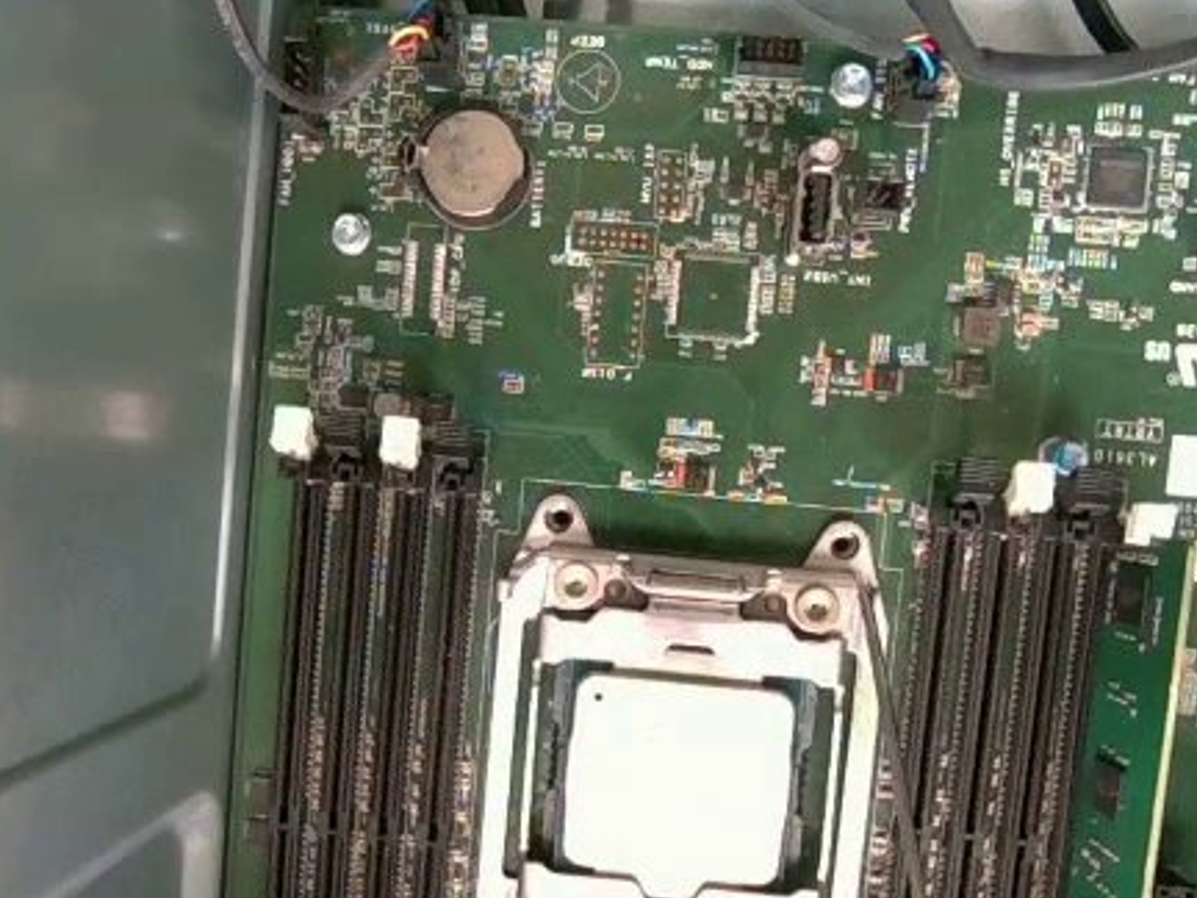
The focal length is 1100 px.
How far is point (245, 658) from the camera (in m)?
0.223
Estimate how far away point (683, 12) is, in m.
0.224
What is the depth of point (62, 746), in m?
0.163
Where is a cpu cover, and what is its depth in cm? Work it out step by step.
Position in the image: (525, 777)
Edge pixels: (486, 747), (875, 784)
Size in the image = √((875 − 486)² + (784 − 747)²) = 391 px
Physical size ≈ 7.7 cm
Depth = focal length × physical size ÷ size in the image = 1100 × 7.7 ÷ 391 = 21.7 cm
